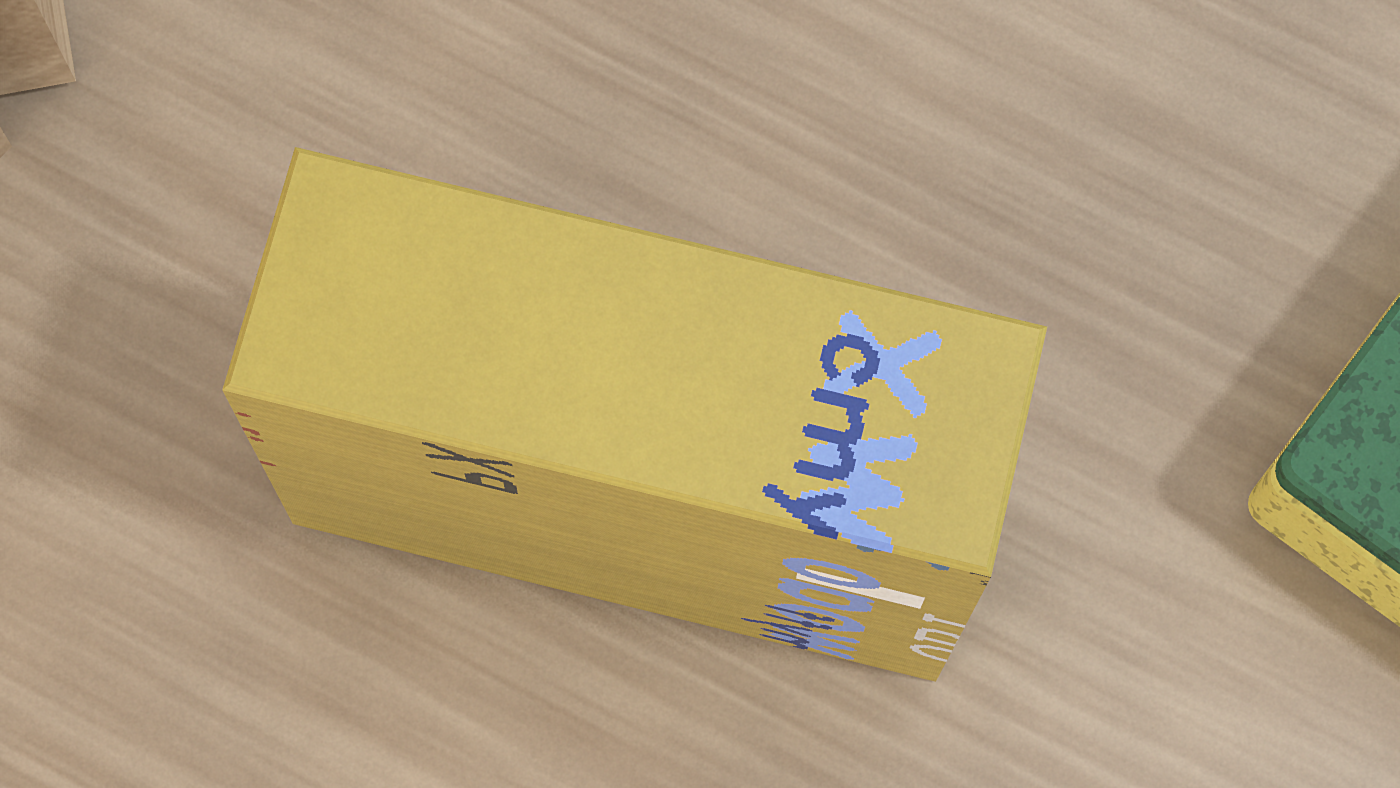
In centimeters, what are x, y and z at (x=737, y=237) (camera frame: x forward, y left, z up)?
(41.8, -0.5, 2.2)

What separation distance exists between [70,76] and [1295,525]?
0.584 ft

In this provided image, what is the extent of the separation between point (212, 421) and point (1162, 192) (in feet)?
0.443

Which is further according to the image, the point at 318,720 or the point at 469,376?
the point at 318,720

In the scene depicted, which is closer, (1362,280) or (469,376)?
(469,376)

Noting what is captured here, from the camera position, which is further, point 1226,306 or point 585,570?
point 1226,306

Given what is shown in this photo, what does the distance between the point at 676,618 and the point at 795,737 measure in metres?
0.023

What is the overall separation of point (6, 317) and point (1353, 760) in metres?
0.192

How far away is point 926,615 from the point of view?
14.28 inches

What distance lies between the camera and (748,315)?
342mm

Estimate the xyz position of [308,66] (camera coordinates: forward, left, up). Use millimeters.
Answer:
(424, 55, 46)

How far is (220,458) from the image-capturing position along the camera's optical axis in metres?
0.409

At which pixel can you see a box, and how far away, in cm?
(631, 413), 33.9 cm

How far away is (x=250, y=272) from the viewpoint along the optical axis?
0.416 meters

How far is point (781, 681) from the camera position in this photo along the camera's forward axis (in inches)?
15.82

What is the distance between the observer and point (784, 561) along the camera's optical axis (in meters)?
0.353

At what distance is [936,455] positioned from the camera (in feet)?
1.108

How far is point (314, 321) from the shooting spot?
341mm
